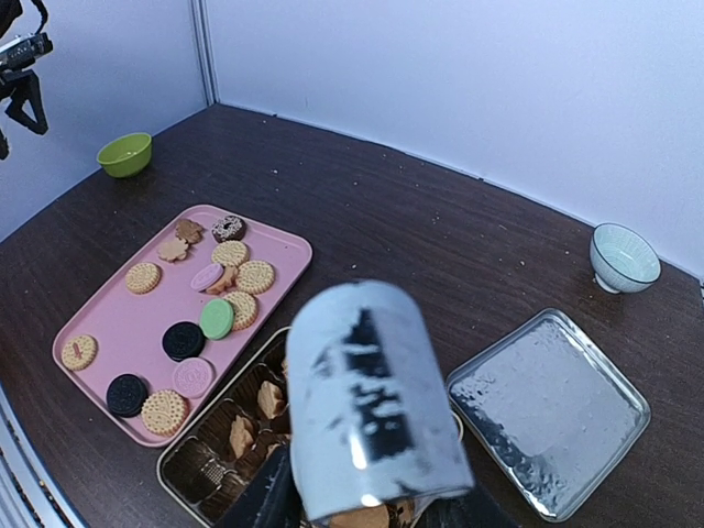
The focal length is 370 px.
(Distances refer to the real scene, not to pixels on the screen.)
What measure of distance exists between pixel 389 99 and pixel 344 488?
0.67m

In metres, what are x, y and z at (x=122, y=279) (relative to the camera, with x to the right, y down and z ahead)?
(-0.308, 0.024, 0.423)

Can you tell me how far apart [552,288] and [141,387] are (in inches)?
19.33

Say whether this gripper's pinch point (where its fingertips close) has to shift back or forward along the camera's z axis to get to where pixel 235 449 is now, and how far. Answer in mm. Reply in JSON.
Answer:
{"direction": "forward", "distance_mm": 170}

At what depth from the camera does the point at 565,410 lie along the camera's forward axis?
12.58 inches

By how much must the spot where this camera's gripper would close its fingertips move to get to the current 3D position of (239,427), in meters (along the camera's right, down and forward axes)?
(-0.098, 0.081, 0.182)

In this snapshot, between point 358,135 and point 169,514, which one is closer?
point 169,514

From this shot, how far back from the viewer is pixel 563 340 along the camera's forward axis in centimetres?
37.9

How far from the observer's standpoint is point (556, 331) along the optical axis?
386 millimetres

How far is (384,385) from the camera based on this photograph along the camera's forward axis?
0.07m

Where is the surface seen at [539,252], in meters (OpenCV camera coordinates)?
(0.257, -0.012, 0.485)

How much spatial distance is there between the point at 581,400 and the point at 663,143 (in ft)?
1.31

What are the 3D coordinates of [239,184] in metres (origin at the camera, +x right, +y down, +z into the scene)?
(-0.192, -0.125, 0.577)

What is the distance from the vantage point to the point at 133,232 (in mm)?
493

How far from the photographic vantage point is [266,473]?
7.4 centimetres

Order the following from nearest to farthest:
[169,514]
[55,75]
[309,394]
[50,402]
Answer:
[309,394]
[169,514]
[50,402]
[55,75]

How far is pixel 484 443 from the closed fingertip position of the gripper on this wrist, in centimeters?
26.2

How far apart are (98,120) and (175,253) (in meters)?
0.46

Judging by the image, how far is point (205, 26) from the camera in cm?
72.4

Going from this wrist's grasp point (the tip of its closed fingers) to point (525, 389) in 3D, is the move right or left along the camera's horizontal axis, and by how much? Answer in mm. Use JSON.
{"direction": "right", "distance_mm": 169}

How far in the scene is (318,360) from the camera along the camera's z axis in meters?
0.07

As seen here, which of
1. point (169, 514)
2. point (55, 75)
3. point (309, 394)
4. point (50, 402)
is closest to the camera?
point (309, 394)

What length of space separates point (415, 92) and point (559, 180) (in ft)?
0.94

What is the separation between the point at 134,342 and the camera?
1.182 feet

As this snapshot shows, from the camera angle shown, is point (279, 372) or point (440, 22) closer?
point (279, 372)

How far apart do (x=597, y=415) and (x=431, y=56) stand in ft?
1.84
